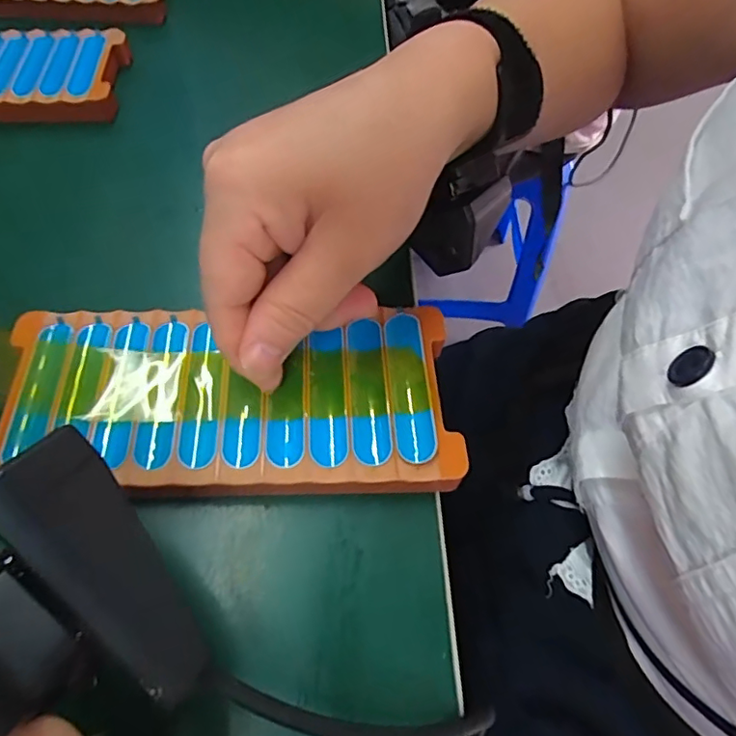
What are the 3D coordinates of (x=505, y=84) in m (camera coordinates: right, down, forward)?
(0.052, -0.111, 0.211)

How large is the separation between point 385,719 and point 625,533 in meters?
0.147

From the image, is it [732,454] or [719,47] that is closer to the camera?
[732,454]

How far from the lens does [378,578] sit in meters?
0.193

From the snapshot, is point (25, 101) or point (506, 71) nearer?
point (506, 71)

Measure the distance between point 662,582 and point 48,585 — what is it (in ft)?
0.768

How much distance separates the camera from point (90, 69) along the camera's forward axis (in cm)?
29.2

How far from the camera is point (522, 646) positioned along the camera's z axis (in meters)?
0.318

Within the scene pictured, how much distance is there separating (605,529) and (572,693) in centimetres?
9.7

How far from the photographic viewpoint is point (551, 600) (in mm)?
325

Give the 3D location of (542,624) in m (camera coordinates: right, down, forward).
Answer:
(0.093, 0.140, 0.321)

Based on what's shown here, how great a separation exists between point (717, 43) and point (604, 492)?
20.4 centimetres

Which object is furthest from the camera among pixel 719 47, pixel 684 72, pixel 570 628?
pixel 570 628

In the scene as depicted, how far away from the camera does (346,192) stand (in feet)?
0.538

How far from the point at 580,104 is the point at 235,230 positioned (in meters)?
0.211

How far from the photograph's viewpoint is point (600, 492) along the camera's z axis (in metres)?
0.275

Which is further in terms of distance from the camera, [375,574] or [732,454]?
[375,574]

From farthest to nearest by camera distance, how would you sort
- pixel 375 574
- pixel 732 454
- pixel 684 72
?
pixel 684 72, pixel 375 574, pixel 732 454

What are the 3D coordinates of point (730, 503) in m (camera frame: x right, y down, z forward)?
(0.102, 0.038, 0.169)

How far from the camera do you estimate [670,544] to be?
7.54 inches

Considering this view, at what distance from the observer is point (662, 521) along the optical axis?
0.194 metres

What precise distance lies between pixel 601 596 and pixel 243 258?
0.273 metres

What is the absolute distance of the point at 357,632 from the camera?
0.184 meters
